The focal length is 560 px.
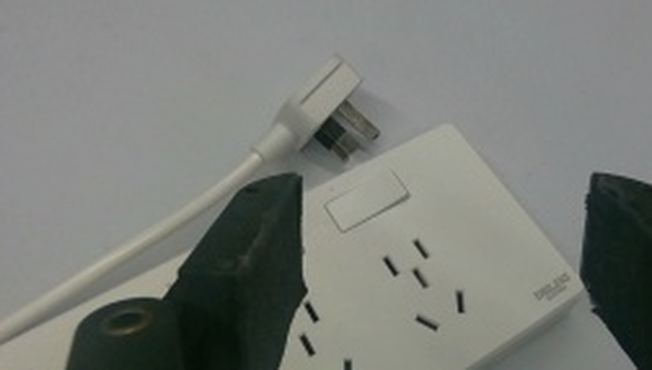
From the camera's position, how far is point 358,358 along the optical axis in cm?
18.0

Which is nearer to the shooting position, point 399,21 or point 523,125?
point 523,125

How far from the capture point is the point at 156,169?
25.3 centimetres

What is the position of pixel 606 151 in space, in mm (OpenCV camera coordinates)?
(128, -15, 242)

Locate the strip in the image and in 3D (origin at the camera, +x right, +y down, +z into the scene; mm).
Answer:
(402, 298), at (26, 38, 189)

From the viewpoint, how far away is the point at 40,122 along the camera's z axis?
27.0cm

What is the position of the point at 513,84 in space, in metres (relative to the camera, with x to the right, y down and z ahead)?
(0.092, -0.049, 0.266)

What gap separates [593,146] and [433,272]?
110mm

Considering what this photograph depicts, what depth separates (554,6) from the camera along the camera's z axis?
29.2cm

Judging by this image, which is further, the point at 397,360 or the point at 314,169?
the point at 314,169

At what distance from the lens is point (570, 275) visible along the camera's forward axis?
188 mm

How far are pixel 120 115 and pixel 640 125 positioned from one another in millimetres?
242

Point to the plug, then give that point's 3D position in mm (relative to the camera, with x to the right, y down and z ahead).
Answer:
(329, 115), at (2, -28, 226)

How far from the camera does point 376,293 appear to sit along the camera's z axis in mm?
191

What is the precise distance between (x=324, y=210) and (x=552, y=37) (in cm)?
16.2

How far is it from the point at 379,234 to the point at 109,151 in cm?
13.1

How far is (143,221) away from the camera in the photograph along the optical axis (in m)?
0.240

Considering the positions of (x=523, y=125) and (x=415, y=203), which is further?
(x=523, y=125)

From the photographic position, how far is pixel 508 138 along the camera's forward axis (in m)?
0.250
